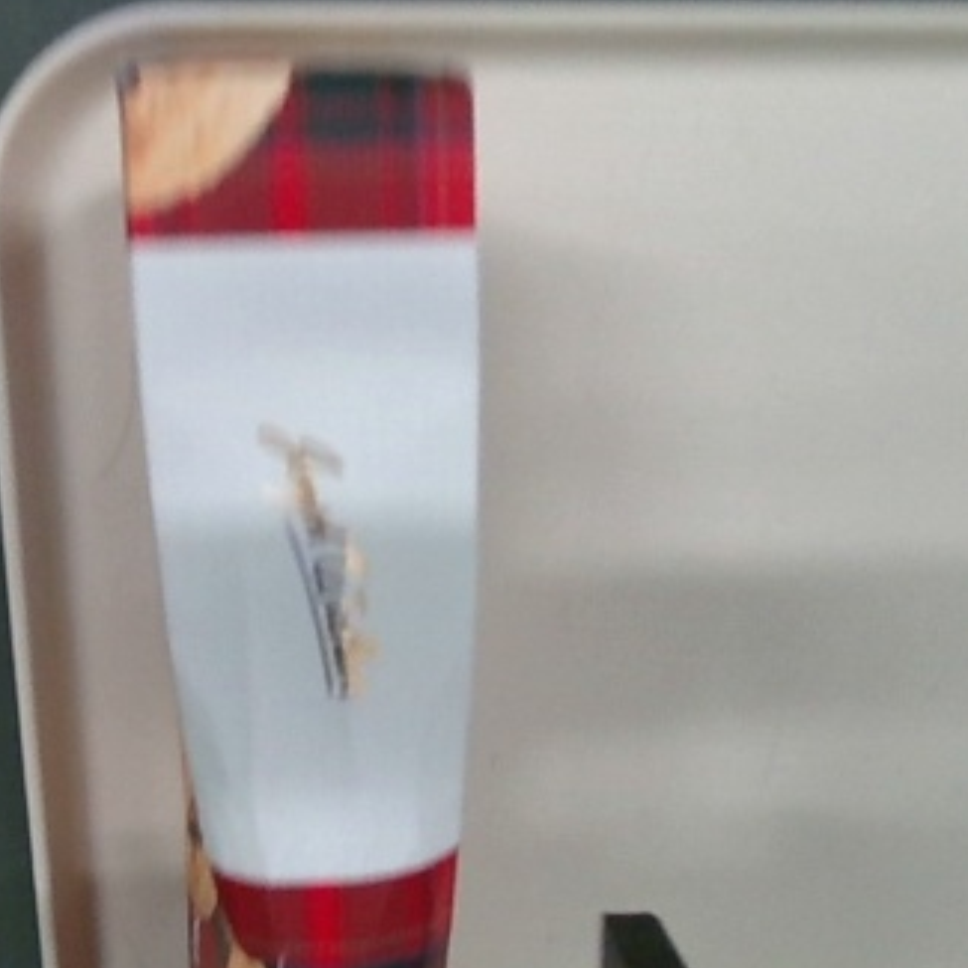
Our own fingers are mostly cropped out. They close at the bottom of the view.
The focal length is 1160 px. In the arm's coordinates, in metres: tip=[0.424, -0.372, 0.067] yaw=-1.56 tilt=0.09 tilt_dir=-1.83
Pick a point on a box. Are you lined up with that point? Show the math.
Box: at (308, 629)
Going straight down, the gripper lands at: (265, 924)
Error right in the picture ≈ 0.006 m
Error up in the picture ≈ 0.049 m
Picture right, in the arm's axes = (cos(yaw), sin(yaw)) = (cos(-1.56), sin(-1.56)) = (0.011, -1.000)
Picture up, in the arm's axes = (-sin(yaw), cos(yaw)) = (1.000, 0.011)
Move = error right × picture right + error up × picture up = 0.006 × (0.011, -1.000) + 0.049 × (1.000, 0.011) = (0.049, -0.005) m
New position = tip + move = (0.424, -0.372) + (0.049, -0.005) = (0.473, -0.377) m
Distance to move = √(0.049² + (-0.005)²) = 0.049 m
Lined up (within 0.02 m)? 0.049 ≥ 0.02, so no
